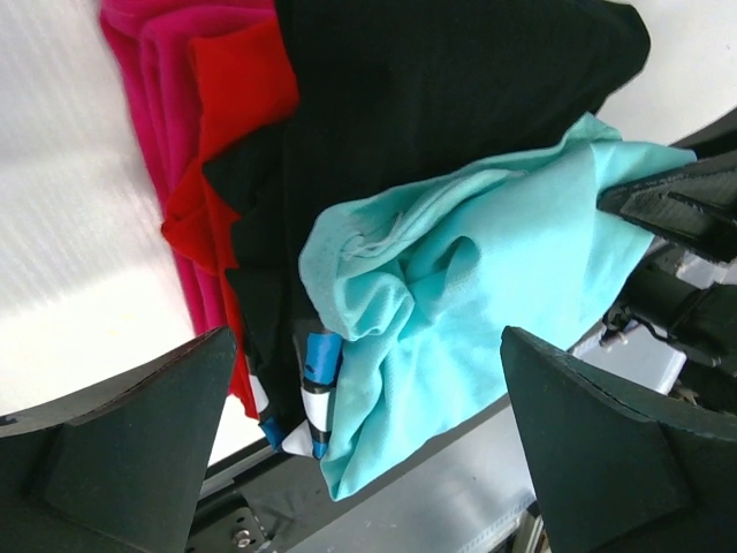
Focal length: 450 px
**Question:** Is the magenta-pink t-shirt near <144, 69> left or right of the gripper, and by how much?
**Answer:** 8.2 cm to the left

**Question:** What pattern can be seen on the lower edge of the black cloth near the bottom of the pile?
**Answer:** Blue, white and black blocks

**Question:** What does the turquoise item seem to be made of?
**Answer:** It seems to be made of soft, thin fabric.

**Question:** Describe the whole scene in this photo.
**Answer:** Several pieces of cloth in pink, red, black and turquoise are bunched together at the edge of a white surface. Dark gripper fingers reach in from the bottom corners, and another black gripper-like part touches the cloth at the right. Some metal and dark equipment can be seen below and beyond the surface.

**Question:** In this picture, how far from the camera is the magenta-pink t-shirt near <144, 69>?
**Answer:** Around 16.3 cm

